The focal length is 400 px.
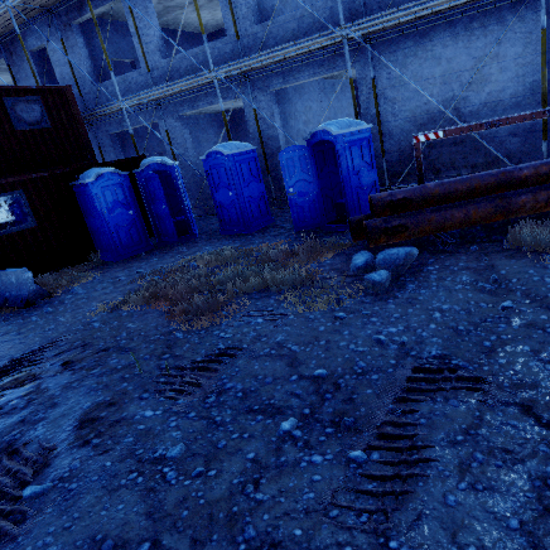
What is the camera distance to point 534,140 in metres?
8.99

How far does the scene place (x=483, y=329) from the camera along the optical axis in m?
4.15

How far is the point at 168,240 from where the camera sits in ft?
39.3

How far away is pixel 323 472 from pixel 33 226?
35.0ft

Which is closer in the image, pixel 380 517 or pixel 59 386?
pixel 380 517

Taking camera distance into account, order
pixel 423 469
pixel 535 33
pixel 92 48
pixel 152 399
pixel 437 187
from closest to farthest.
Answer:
pixel 423 469 < pixel 152 399 < pixel 437 187 < pixel 535 33 < pixel 92 48

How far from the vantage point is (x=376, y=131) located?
1106 centimetres

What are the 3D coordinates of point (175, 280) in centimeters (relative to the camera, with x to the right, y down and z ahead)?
(-181, 10, 791)

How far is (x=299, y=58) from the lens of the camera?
1125cm

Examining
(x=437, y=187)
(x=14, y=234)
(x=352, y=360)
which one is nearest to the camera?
(x=352, y=360)

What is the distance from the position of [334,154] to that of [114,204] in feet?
19.8

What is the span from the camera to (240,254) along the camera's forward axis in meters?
9.11

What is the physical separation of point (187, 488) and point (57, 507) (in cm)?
106

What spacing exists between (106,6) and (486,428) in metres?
17.7

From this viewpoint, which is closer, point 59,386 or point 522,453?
point 522,453

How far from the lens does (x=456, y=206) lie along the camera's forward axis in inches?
267

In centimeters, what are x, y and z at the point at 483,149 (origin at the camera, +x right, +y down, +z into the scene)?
(537, -323, 969)

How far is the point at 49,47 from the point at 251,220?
1254cm

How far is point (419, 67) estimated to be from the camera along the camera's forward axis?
32.2 ft

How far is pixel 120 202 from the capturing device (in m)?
11.5

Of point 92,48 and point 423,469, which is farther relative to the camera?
point 92,48

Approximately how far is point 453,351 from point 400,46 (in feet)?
29.7

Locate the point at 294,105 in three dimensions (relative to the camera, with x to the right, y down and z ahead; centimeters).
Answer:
(75, -609, 1432)
